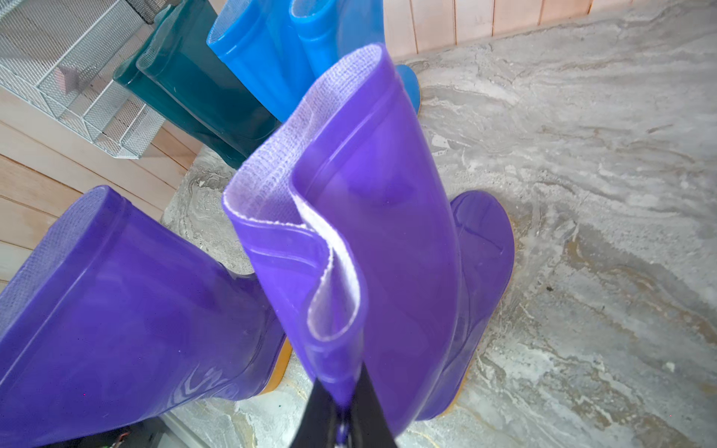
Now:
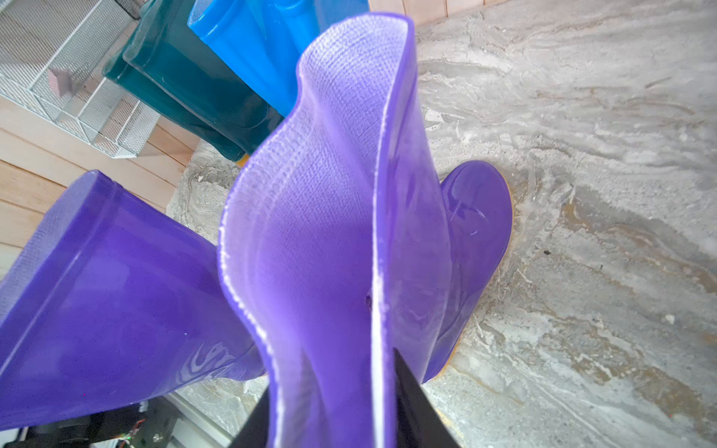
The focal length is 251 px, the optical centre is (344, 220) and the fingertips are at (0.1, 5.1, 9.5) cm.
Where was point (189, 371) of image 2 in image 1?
[182, 393]
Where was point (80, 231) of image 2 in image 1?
[87, 246]
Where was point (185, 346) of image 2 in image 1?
[180, 367]
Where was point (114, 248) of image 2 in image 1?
[119, 264]
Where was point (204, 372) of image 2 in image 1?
[197, 394]
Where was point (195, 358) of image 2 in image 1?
[190, 380]
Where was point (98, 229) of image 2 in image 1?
[107, 244]
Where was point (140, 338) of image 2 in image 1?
[138, 358]
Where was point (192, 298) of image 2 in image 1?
[192, 316]
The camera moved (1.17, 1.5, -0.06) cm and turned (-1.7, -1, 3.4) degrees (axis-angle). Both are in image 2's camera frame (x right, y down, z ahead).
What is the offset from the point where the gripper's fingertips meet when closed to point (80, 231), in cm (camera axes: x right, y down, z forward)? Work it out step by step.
Same point in image 1: (87, 246)
Lens distortion: small
Corrected for the turn = (87, 246) rotated by (1.7, 1, -3.4) degrees = (98, 253)
Disparity in y = 253 - 231 = 22 px
Pixels from centre = 253 - 220 = 33 px
Depth = (focal length × move down - pixels from centre × move ahead) / disparity = (251 × 1.5 - 33 × (-0.06)) / 22 = (376.5 - (-1.98)) / 22 = 378.48 / 22 = 17.2 cm
Right of the camera = (x - centre x) × depth / focal length = (80 - 344) × 17.2 / 251 = -18.1 cm
Down from the camera = (y - centre y) × depth / focal length = (231 - 220) × 17.2 / 251 = 0.8 cm
Offset = (right, down, depth) - fingertips = (-18.1, 0.8, 17.2) - (0.1, 5.1, 9.5) = (-18.2, -4.3, 7.7) cm
Between the fingers? no
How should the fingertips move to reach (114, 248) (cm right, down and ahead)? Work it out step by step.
Same point in image 1: (119, 264)
Lens distortion: small
Corrected for the turn = (119, 264) rotated by (1.7, 1, -3.4) degrees = (131, 269)
Disparity in y = 269 - 248 = 21 px
Pixels from centre = 269 - 220 = 49 px
Depth = (focal length × move down - pixels from centre × move ahead) / disparity = (251 × 1.5 - 49 × (-0.06)) / 21 = (376.5 - (-2.94)) / 21 = 379.44 / 21 = 18.1 cm
Right of the camera ≈ -16.6 cm
Down from the camera ≈ 1.8 cm
Offset = (right, down, depth) - fingertips = (-16.6, 1.8, 18.1) - (0.1, 5.1, 9.5) = (-16.7, -3.3, 8.6) cm
Between the fingers? no
